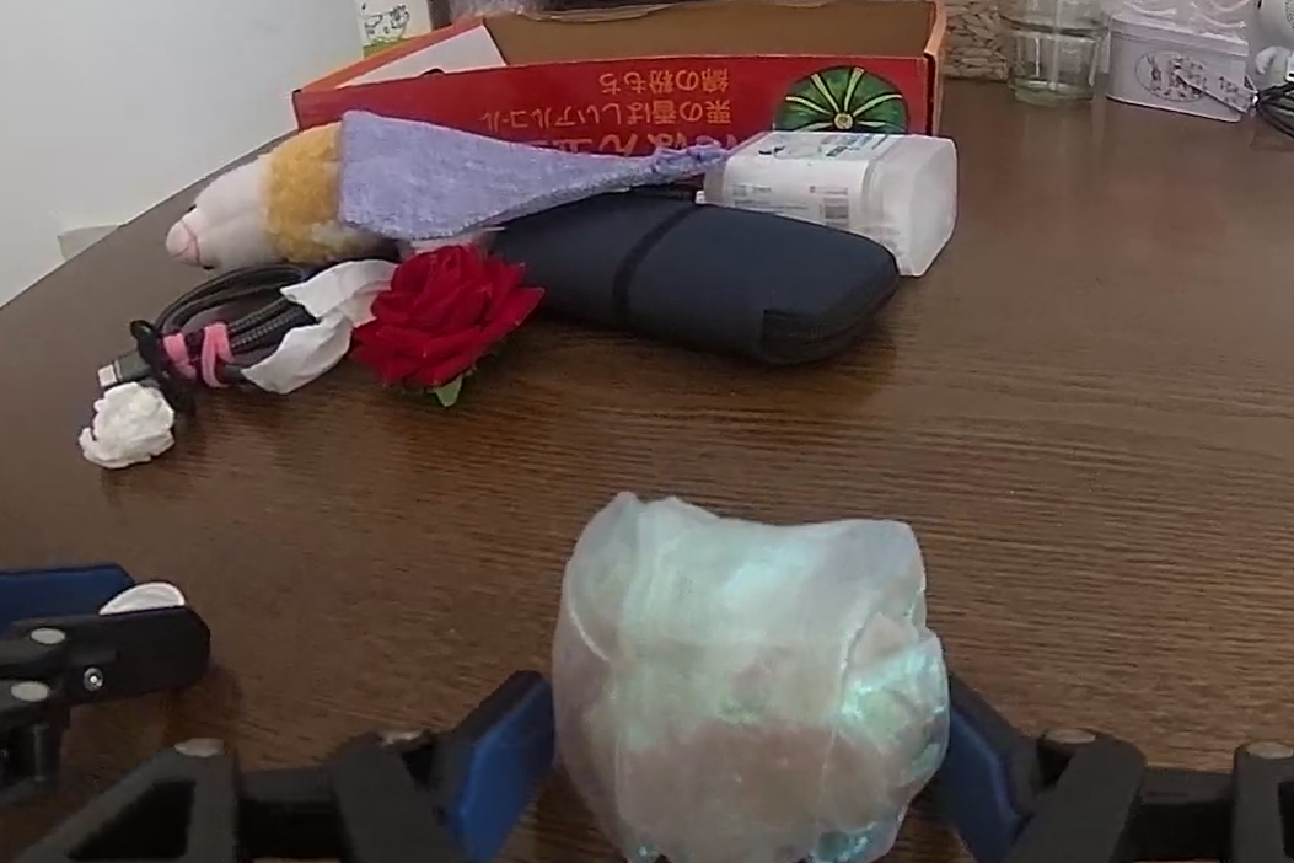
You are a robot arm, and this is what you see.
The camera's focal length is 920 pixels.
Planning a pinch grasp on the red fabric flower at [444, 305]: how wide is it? Approx. 0.054 m.
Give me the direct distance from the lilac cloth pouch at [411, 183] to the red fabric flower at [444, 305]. Approx. 0.065 m.
